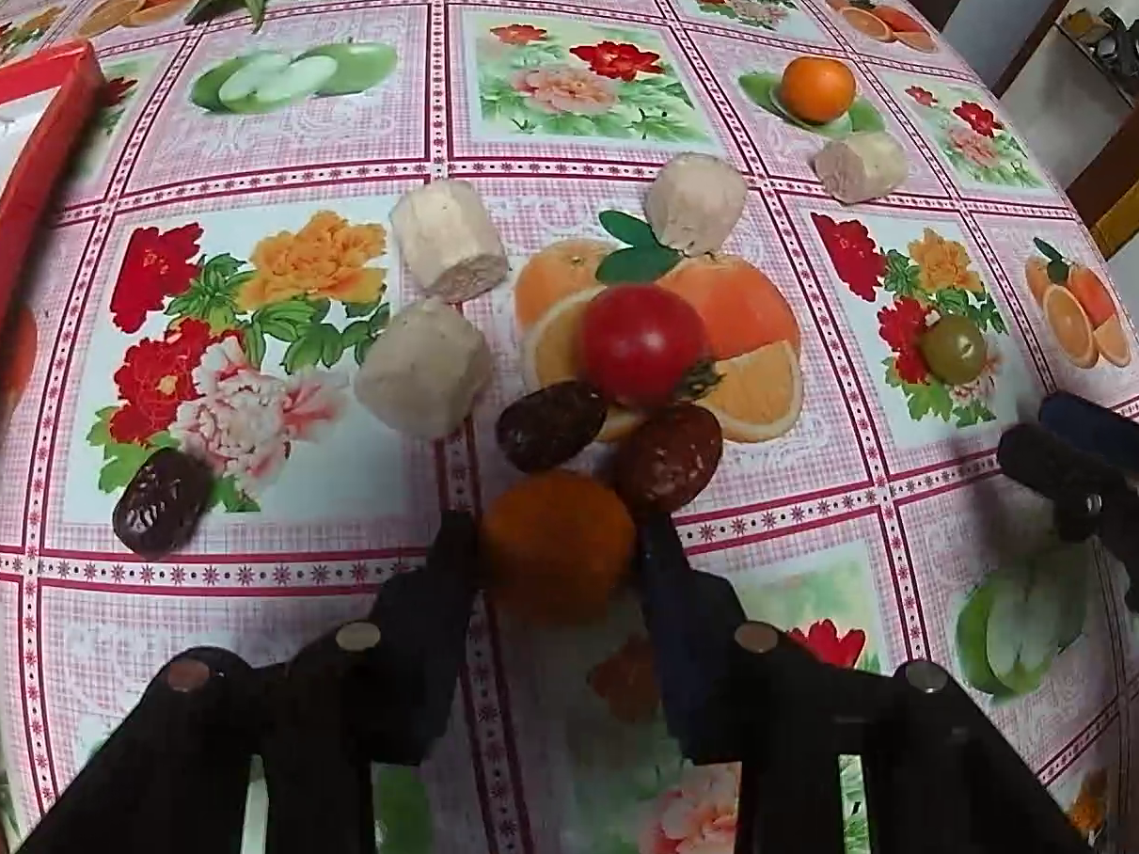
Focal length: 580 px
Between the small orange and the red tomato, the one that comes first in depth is the small orange.
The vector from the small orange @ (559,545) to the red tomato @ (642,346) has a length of 2 inches.
